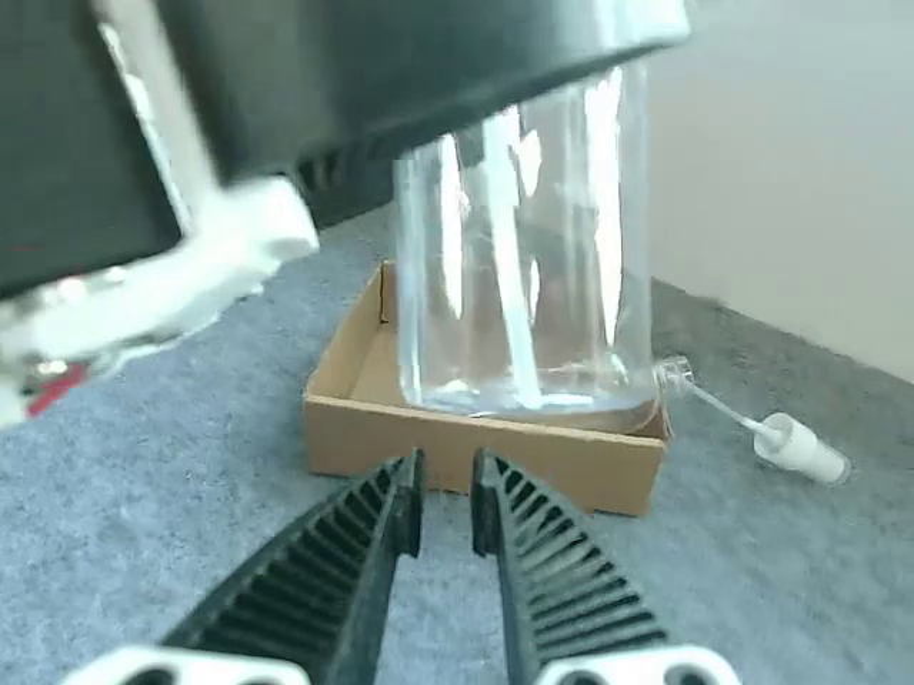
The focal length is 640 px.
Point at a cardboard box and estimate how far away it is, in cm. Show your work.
Pixel: (360, 421)
Opposite edges: (325, 353), (620, 513)
Size in the image = sqrt((620 - 325)^2 + (513 - 353)^2) = 336 px
True size: about 15.3 cm
Depth = focal length * true size / size in the image = 640 * 15.3 / 336 = 29.1 cm
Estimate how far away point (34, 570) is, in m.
0.23
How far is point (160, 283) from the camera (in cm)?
6.6
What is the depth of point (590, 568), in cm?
9.8
